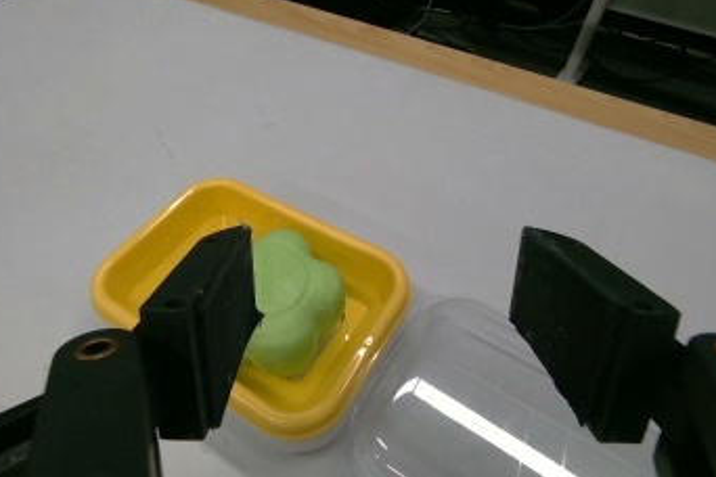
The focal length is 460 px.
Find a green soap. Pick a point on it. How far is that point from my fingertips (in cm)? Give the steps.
Where the fingertips would meet: pixel (380, 268), depth ≈ 11.2 cm
Green soap: pixel (300, 289), depth ≈ 18.7 cm
Forward = object depth − fingertip depth = 18.7 − 11.2 = 7.5 cm
Right of the fingertips ≈ -2.7 cm
Down from the fingertips ≈ 1.3 cm
Total distance = √(forward² + right² + down²) = √(7.5² + (-2.7)² + 1.3²) = 8.1 cm
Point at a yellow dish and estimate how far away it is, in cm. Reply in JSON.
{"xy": [377, 289], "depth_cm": 21.5}
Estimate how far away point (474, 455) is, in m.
0.188
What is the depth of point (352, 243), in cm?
21.4
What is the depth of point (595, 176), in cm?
29.1
